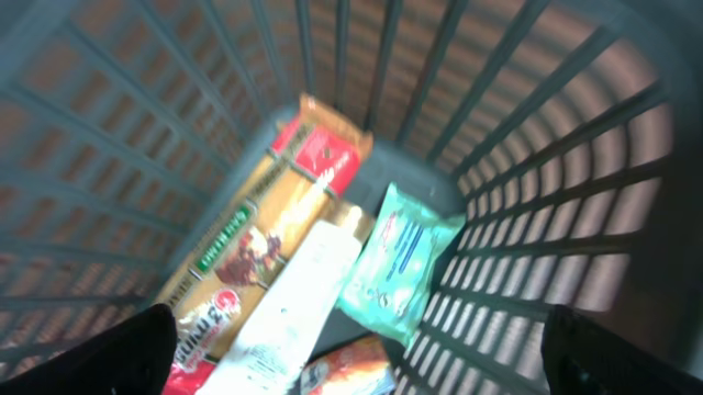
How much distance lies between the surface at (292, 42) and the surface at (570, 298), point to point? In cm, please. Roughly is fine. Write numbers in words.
twenty-six centimetres
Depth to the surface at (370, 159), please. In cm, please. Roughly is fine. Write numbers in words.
thirty-eight centimetres
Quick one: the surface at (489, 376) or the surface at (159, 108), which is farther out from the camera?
the surface at (159, 108)
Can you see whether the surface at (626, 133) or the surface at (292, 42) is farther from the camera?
the surface at (292, 42)
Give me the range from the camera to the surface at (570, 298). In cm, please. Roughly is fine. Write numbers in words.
sixteen centimetres
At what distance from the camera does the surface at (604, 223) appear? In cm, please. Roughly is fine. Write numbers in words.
seventeen centimetres
